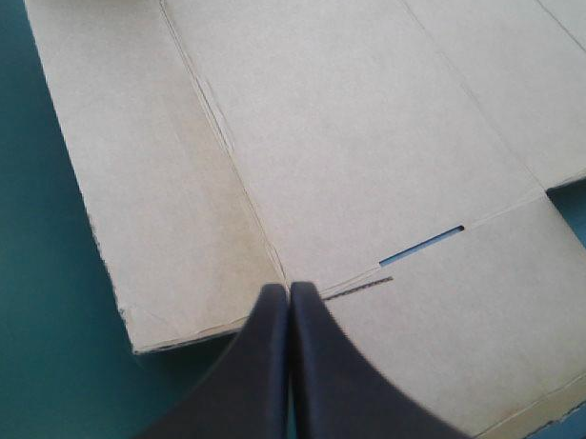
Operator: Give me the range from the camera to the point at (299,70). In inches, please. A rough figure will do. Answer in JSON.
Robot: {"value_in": 14}
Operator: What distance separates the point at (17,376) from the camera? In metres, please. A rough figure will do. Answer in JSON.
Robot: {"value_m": 0.27}
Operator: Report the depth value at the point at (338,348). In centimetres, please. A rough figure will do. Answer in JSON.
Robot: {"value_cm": 9}
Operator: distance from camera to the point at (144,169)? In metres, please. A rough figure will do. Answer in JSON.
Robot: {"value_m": 0.30}
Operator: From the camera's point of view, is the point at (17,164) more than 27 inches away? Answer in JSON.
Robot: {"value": false}
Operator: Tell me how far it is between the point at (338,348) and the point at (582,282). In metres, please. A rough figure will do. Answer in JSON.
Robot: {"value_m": 0.26}
